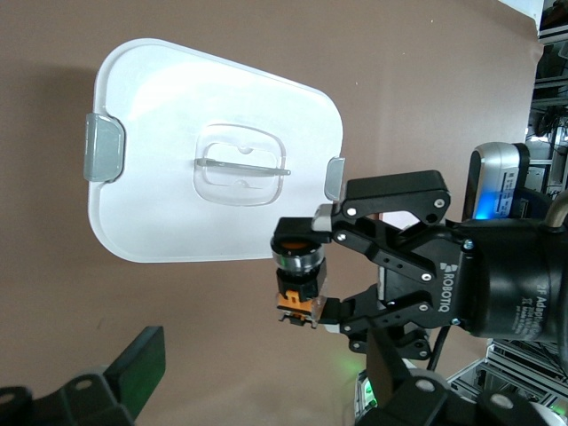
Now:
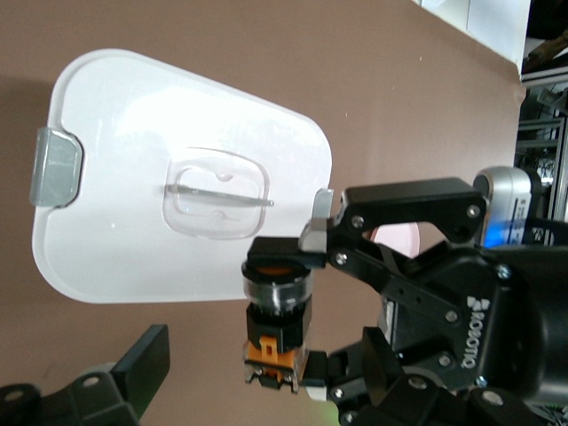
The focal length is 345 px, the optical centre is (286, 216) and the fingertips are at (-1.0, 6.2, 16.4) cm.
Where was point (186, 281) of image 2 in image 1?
[218, 243]
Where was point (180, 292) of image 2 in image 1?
[213, 252]
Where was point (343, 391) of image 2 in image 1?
[351, 327]
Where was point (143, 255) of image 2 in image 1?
[179, 221]
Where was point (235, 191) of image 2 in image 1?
[255, 162]
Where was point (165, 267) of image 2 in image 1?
[199, 231]
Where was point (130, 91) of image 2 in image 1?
[161, 76]
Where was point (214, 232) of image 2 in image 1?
[238, 199]
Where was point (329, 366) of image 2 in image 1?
[341, 309]
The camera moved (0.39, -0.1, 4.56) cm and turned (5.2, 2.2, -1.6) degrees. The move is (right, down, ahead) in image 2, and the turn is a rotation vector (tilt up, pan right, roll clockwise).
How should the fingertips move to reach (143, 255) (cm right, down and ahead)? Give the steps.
Match in image 1: (179, 221)
Lens distortion: small
Without the rotation = (179, 221) rotated by (-5.2, -2.2, 1.6) degrees = (163, 249)
Parallax in x = 163 - 143 = 20 px
Pixels from centre = 163 - 286 = -123 px
Depth = (focal length * move right - pixels from centre * move ahead) / parallax = (345 * 0.39 - (-123) * 4.56) / 20 = (134.55 - (-560.88)) / 20 = 695.43 / 20 = 34.8 cm
Right of the camera ~ -14.6 cm
Down from the camera ~ 3.9 cm
Offset = (right, down, depth) - fingertips = (-14.6, 3.9, 34.8) - (-1.0, 6.2, 16.4) = (-13.6, -2.3, 18.4) cm
Between the fingers? no
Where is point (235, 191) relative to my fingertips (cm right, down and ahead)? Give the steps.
Match in image 1: (255, 162)
Lens distortion: small
Without the rotation = (255, 162) rotated by (-5.2, -2.2, 1.6) degrees = (243, 193)
Parallax in x = 243 - 235 = 8 px, too small to triangulate
Estimated depth ~ 39.0 cm
Right of the camera = (x - centre x) * depth / focal length = (235 - 286) * 39.0 / 345 = -5.8 cm
Down from the camera = (y - centre y) * depth / focal length = (191 - 216) * 39.0 / 345 = -2.8 cm
Offset = (right, down, depth) - fingertips = (-5.8, -2.8, 39.0) - (-1.0, 6.2, 16.4) = (-4.8, -9.0, 22.6) cm
Between the fingers? no
